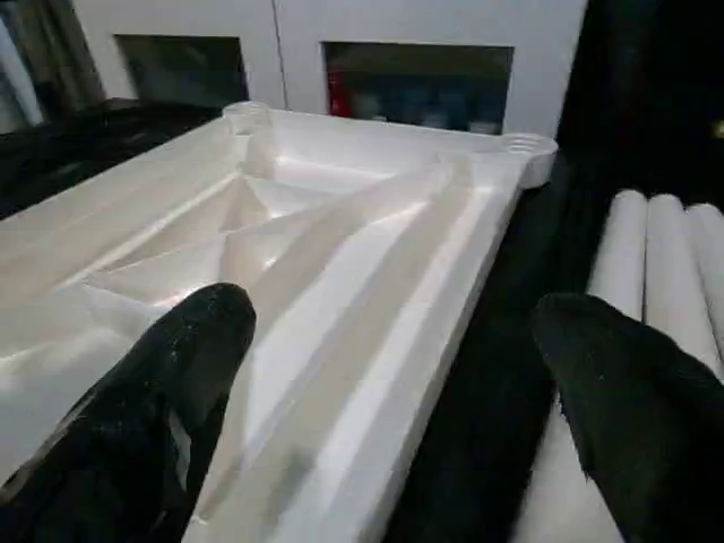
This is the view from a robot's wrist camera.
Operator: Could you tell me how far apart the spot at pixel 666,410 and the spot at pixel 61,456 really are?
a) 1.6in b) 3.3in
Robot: b)
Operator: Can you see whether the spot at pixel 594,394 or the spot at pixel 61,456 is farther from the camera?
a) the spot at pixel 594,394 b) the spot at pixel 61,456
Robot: a)
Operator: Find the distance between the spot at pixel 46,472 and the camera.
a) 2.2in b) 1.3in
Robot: a)
